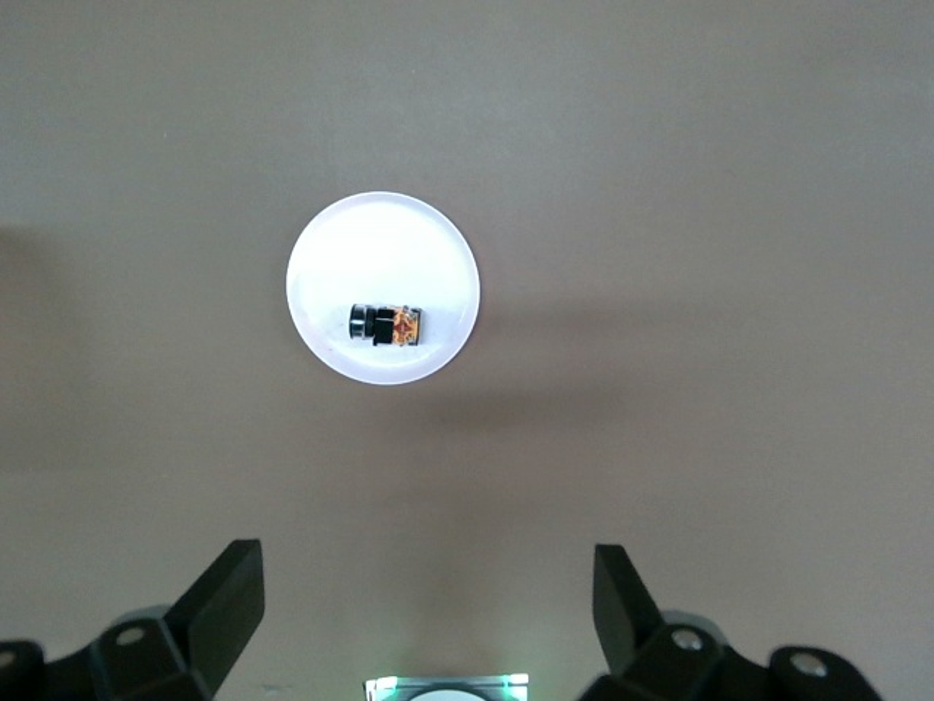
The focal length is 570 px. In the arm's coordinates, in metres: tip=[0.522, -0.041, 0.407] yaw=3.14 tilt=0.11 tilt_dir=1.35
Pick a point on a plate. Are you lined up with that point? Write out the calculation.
Plate: pixel (377, 249)
Where the gripper would land: (464, 325)
Gap right in the picture ~ -0.084 m
Gap up in the picture ~ 0.074 m
Picture right, in the arm's axes = (cos(yaw), sin(yaw)) = (cos(3.14), sin(3.14)) = (-1.000, 0.002)
Picture up, in the arm's axes = (-sin(yaw), cos(yaw)) = (-0.002, -1.000)
Move = gap right * picture right + gap up * picture up = -0.084 * (-1.000, 0.002) + 0.074 * (-0.002, -1.000) = (0.084, -0.074) m
Target = tip + move = (0.522, -0.041) + (0.084, -0.074) = (0.606, -0.115) m
Length of the move = sqrt(0.084**2 + (-0.074)**2) = 0.112 m
Lined up (within 0.02 m)? 0.112 >= 0.02, so no
